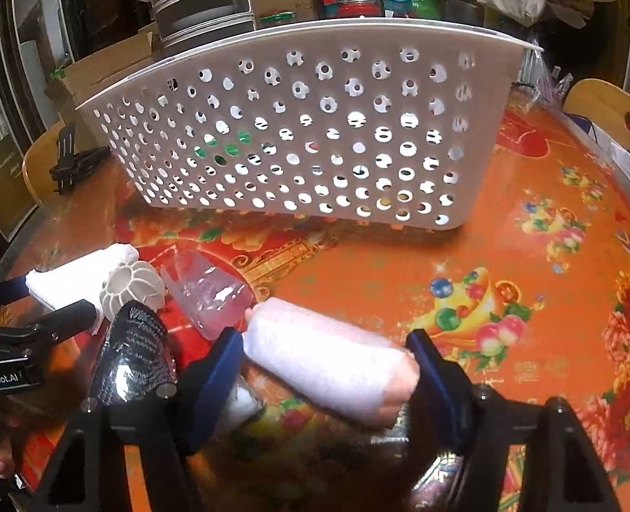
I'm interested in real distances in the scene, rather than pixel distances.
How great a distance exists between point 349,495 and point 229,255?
16.4cm

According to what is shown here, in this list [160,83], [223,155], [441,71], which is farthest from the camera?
[223,155]

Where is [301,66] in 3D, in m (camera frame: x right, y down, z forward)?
(-0.007, -0.082, 0.104)

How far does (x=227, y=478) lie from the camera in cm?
10.0

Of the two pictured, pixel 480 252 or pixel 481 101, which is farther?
pixel 480 252

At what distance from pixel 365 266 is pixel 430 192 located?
59mm

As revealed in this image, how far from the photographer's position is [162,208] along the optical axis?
0.249m

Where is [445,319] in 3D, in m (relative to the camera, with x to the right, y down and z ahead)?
(0.070, 0.034, 0.141)

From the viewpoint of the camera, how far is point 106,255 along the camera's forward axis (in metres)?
0.177

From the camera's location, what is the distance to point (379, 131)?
0.406 ft

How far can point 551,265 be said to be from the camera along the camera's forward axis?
0.149 metres

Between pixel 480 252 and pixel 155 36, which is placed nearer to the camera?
pixel 480 252

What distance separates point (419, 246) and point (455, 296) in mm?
42

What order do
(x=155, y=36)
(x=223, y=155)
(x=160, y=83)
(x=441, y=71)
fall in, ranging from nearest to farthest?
(x=441, y=71)
(x=160, y=83)
(x=223, y=155)
(x=155, y=36)

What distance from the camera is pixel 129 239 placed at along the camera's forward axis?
0.744 ft

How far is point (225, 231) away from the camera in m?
0.211

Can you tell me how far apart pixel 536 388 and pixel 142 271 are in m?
0.232

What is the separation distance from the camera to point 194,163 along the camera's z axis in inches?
6.81

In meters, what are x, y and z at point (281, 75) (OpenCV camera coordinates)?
(-0.016, -0.081, 0.110)

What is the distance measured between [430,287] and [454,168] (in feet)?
0.226

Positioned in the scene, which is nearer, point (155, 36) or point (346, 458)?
point (346, 458)

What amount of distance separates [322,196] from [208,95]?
0.089 m

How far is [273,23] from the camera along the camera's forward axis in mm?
409
